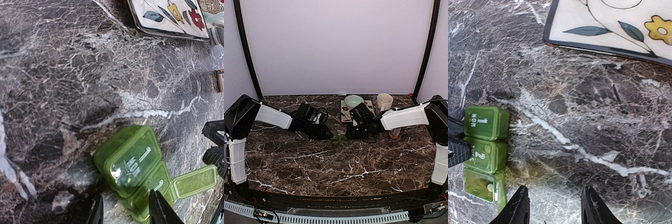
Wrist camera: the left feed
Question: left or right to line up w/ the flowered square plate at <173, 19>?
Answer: right

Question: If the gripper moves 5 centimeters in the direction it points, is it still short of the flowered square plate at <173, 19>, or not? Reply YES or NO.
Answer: YES

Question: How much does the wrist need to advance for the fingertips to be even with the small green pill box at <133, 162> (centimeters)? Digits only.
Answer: 0.6

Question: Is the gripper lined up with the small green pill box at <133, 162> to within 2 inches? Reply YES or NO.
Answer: YES

